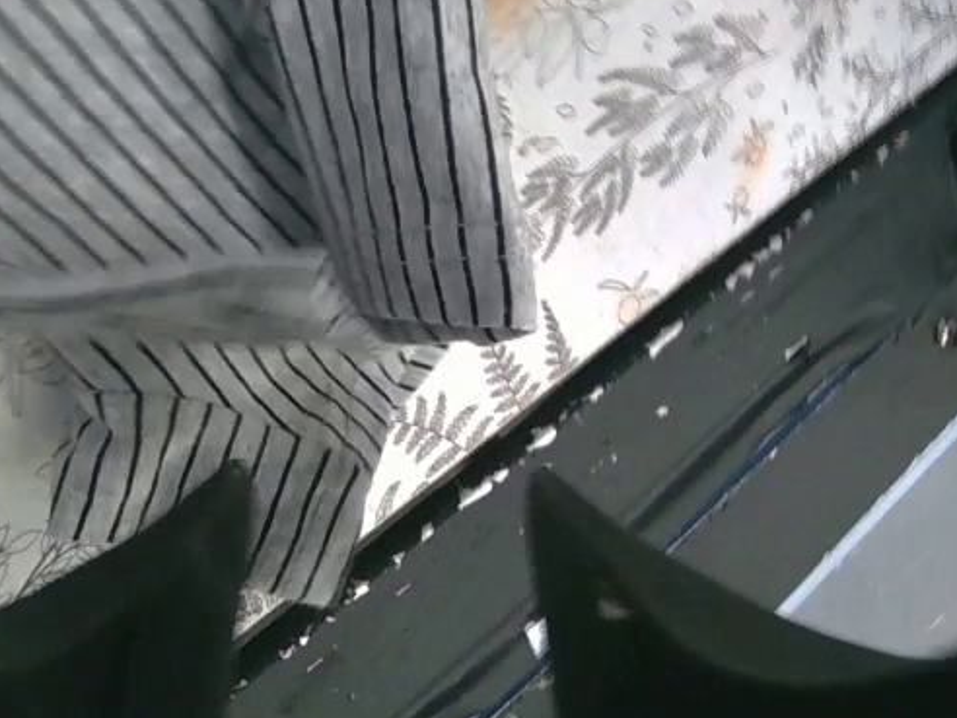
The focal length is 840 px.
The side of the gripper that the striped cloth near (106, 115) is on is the left.
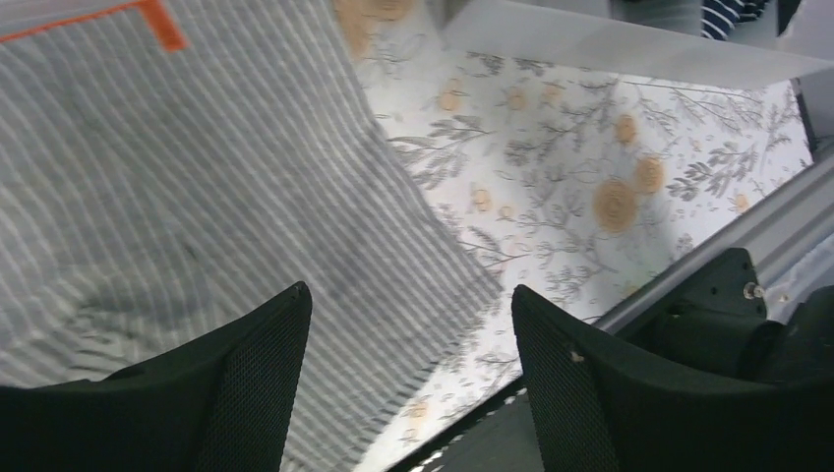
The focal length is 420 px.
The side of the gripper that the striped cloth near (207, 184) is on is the left.
